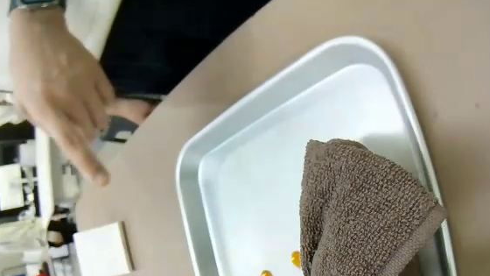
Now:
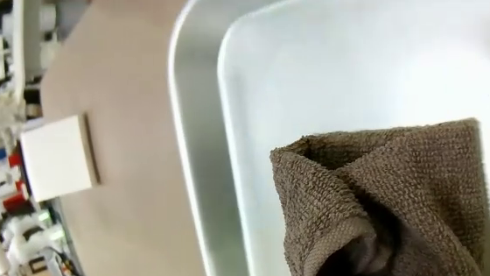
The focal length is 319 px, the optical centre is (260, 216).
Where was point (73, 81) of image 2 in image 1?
[111, 200]
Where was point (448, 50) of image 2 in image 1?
[267, 152]
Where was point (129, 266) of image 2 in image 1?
out of view
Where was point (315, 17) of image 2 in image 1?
[228, 152]
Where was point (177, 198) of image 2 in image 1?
[184, 256]
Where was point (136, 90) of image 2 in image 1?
[158, 200]
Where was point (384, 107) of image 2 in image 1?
[253, 181]
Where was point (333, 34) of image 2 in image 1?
[234, 158]
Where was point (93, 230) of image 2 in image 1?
out of view
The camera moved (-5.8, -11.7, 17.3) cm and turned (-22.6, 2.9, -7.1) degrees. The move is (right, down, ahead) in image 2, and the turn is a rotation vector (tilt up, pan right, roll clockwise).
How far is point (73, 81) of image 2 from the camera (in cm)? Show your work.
Match in image 1: (111, 200)
Lens distortion: too large to triangulate
Depth by eye ≈ 38.5 cm
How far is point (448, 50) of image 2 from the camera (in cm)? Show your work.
Match in image 1: (267, 152)
Lens distortion: too large to triangulate
Depth by eye ≈ 8.7 cm
